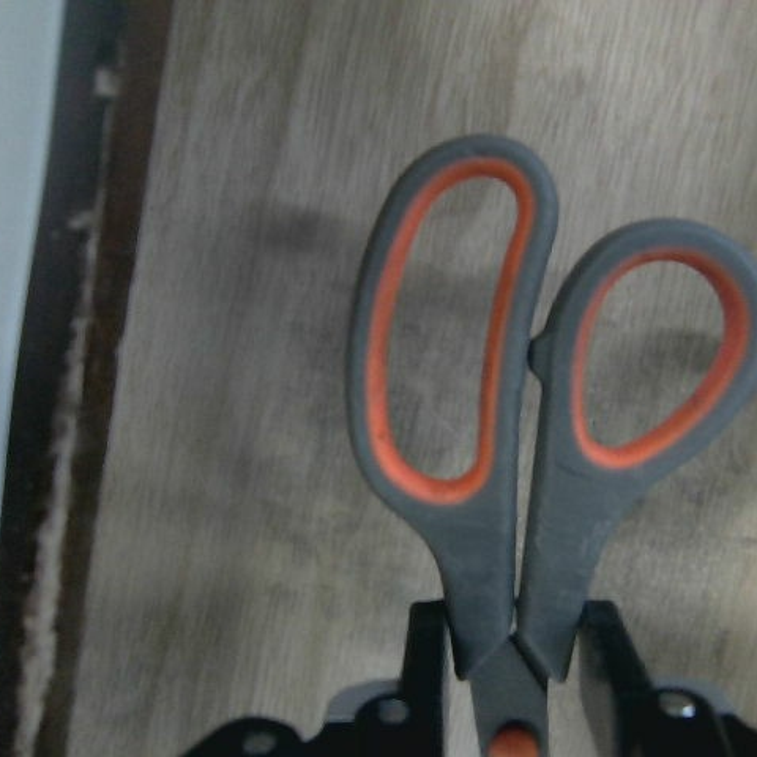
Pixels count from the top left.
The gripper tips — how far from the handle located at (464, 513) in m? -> Approximately 0.04 m.
